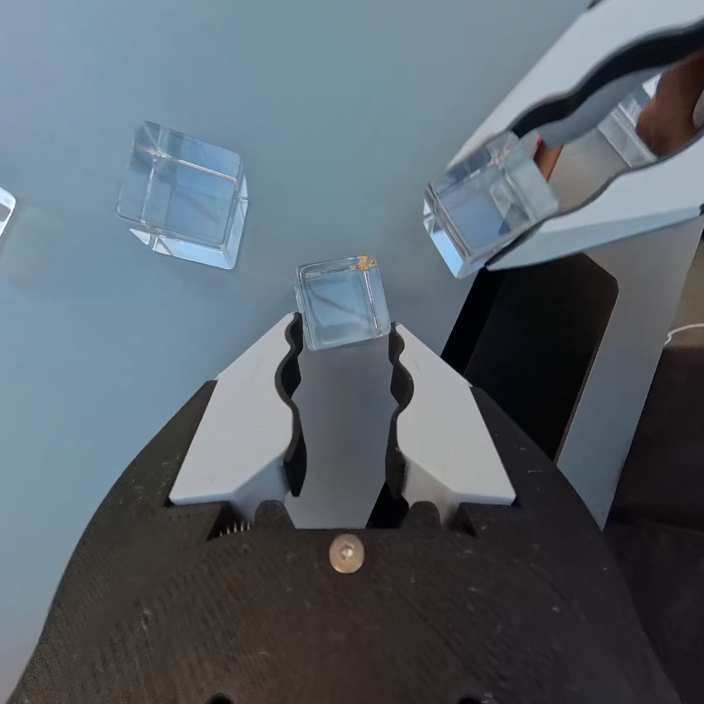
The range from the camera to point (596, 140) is 22.5 centimetres.
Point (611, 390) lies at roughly 22.5 centimetres from the camera.
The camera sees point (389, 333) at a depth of 13.8 centimetres.
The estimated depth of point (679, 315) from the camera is 146.2 centimetres.
